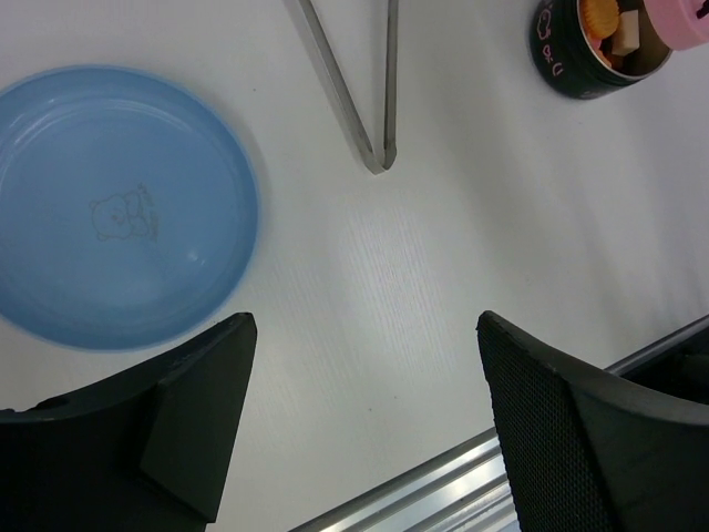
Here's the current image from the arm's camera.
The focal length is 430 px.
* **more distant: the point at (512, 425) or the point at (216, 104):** the point at (216, 104)
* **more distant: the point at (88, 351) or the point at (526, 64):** the point at (526, 64)
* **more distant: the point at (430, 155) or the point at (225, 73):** the point at (430, 155)
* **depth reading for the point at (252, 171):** 327 mm
